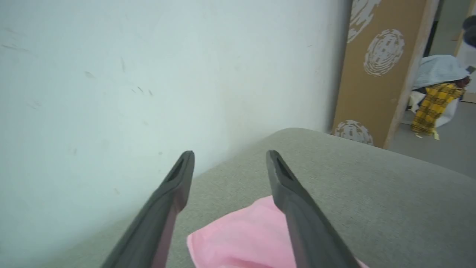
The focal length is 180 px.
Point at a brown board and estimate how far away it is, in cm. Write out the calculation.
Pixel: (375, 74)
Edge pixels: (344, 56), (414, 75)
Size in the image = sqrt((414 - 344)**2 + (75 - 56)**2) = 73 px
Actual size ~ 28.5 cm
Depth = focal length * actual size / size in the image = 180 * 28.5 / 73 = 70.3 cm
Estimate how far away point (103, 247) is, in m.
0.27
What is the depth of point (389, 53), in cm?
67.4
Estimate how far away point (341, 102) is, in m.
0.95
